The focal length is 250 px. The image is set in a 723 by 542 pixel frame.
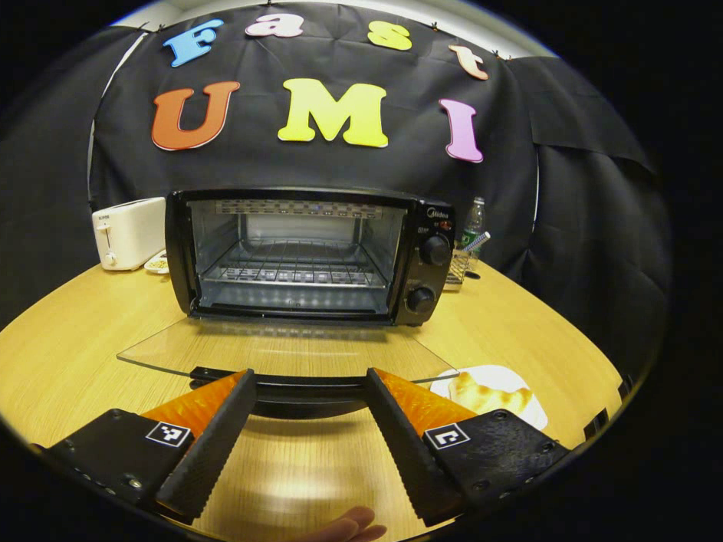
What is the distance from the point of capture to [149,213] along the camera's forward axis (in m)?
0.382

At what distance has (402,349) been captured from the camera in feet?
0.917

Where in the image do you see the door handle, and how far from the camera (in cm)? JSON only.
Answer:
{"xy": [304, 385], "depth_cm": 13.4}

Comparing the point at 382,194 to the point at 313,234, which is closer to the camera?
the point at 382,194

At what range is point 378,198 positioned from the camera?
0.238 m

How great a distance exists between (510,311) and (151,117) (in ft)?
3.685

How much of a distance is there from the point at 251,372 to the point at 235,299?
17.1cm

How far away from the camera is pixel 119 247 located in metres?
0.301

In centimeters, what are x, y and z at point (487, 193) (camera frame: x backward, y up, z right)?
(-77.2, 31.4, 47.2)

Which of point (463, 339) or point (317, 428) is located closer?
point (317, 428)

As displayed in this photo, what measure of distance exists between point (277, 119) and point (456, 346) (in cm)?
74.6

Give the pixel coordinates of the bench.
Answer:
[74,346]

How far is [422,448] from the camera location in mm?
65

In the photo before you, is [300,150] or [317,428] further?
[300,150]

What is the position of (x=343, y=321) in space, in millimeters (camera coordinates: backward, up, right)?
(-289, -69, -21)

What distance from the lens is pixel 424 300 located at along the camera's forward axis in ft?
0.910

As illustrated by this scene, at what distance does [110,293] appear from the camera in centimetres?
25.1

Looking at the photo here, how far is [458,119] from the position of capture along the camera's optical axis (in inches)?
26.08

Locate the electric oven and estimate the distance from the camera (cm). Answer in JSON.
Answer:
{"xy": [308, 254], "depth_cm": 42.4}

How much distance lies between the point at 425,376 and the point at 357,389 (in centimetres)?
12.8
